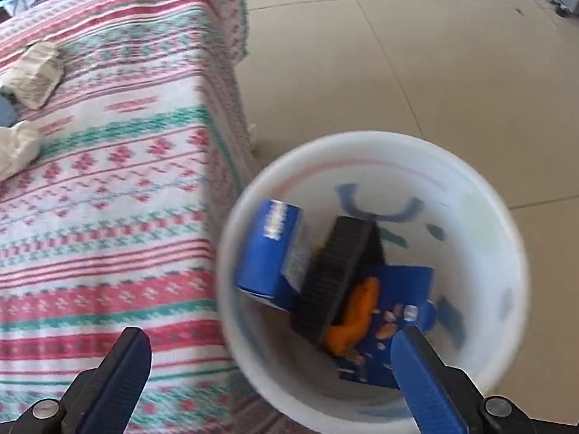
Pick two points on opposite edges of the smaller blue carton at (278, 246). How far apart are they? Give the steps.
Physical span ≈ 5.7 cm
Opposite edges: (260, 301), (293, 206)
Apparent span = √((293 − 260)² + (301 − 206)²) = 101 px
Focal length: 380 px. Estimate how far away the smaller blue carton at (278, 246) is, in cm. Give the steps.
Depth = focal length × physical span / apparent span = 380 × 5.7 / 101 = 21.4 cm
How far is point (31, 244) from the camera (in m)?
0.216
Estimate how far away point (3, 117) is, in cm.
25.5
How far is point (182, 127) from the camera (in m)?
0.245
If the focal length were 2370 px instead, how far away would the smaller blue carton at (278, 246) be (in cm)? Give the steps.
Depth = focal length × physical span / apparent span = 2370 × 5.7 / 101 = 133.8 cm
